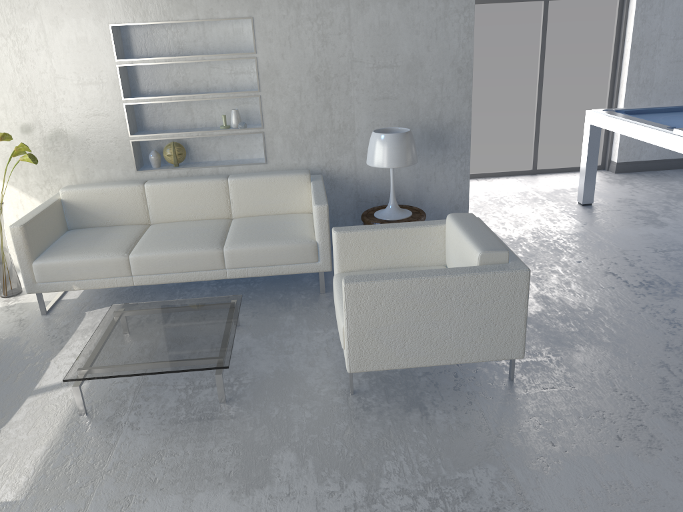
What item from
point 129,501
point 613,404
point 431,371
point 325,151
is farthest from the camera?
point 325,151

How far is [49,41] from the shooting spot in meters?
3.88

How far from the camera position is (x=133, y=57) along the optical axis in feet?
13.6

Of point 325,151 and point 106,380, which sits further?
point 325,151

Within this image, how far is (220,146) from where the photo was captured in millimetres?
4417

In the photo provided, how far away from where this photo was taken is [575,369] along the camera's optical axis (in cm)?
283

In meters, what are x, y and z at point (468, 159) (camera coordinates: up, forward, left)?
(0.71, 4.38, -0.94)

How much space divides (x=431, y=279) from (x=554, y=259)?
78.5 inches

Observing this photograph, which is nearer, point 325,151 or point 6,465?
point 6,465

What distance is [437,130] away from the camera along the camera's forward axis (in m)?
4.28

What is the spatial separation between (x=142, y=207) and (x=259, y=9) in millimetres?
1552

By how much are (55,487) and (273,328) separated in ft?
4.59

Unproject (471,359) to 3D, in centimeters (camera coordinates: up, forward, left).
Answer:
(-46, 263, -58)

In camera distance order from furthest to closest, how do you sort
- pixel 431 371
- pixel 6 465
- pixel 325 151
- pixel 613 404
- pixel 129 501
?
pixel 325 151 → pixel 431 371 → pixel 613 404 → pixel 6 465 → pixel 129 501

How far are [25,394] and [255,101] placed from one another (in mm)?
2485

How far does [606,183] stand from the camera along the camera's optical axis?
588 cm

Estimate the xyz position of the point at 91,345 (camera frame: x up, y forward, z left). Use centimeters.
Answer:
(-44, 290, 123)

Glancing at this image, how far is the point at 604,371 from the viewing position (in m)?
2.81

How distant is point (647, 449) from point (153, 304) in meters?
2.51

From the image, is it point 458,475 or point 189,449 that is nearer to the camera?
point 458,475

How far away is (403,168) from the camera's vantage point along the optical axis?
4363 millimetres

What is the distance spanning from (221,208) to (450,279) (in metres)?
2.13

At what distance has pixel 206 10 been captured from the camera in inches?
153
